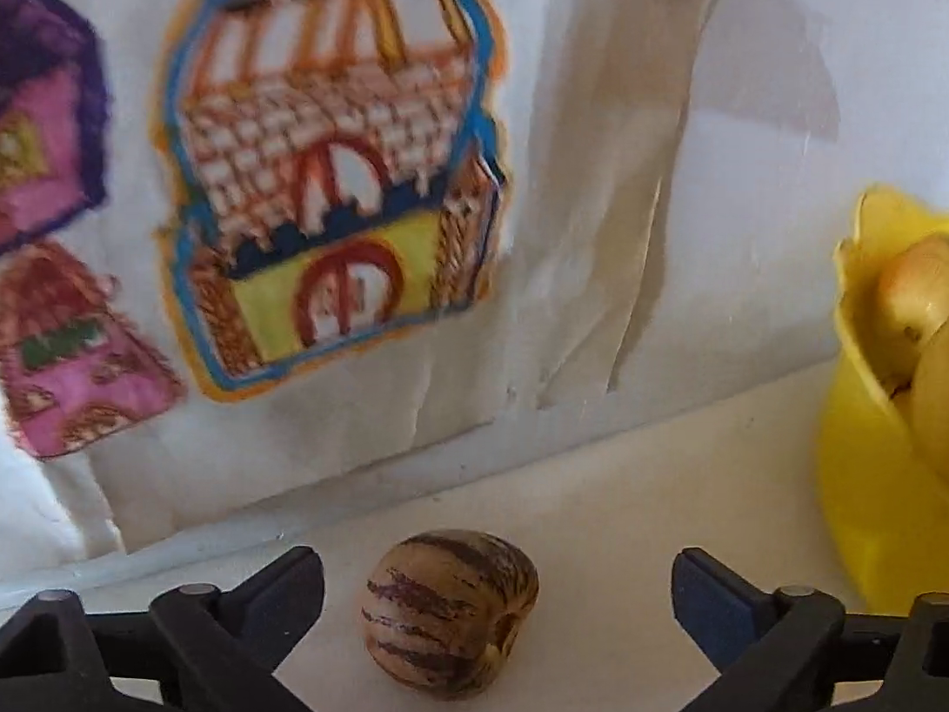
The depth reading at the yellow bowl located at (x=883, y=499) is 16.8 cm.
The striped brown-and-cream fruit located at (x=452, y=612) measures 4.5 cm across.
